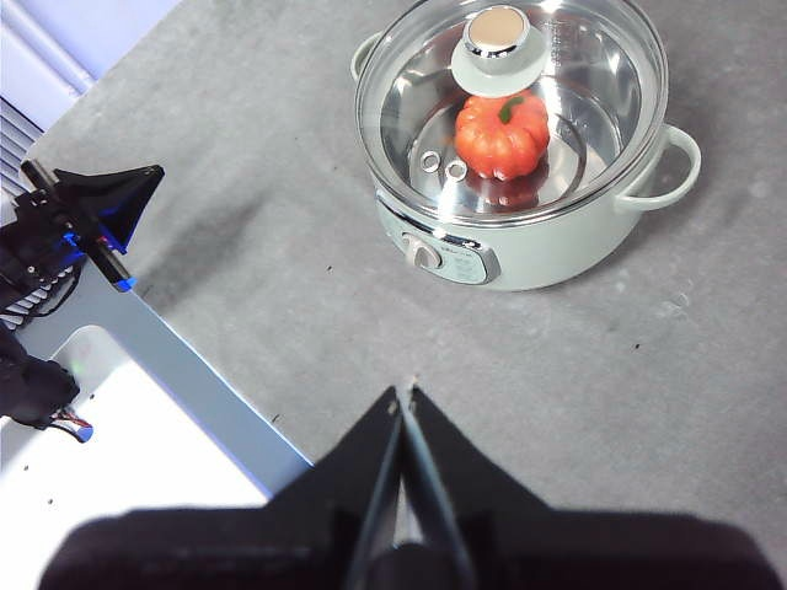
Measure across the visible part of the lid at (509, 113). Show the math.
True size ≈ 23.6 cm
Endpoints: (357, 113), (663, 113)
Size in pixels = 663 - 357 = 306 px
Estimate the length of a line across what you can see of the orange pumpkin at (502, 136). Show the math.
True size ≈ 7.7 cm
Endpoints: (456, 142), (547, 131)
Size in pixels = sqrt((547 - 456)^2 + (142 - 131)^2) = 92 px
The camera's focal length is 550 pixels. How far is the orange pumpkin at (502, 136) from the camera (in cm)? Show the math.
Distance = focal length * true size / size in pixels = 550 * 7.7 / 92 = 46.0 cm
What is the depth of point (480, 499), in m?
0.08
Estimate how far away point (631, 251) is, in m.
0.51
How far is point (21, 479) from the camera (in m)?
0.55
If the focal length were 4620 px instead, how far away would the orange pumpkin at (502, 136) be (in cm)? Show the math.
Distance = focal length * true size / size in pixels = 4620 * 7.7 / 92 = 386.7 cm
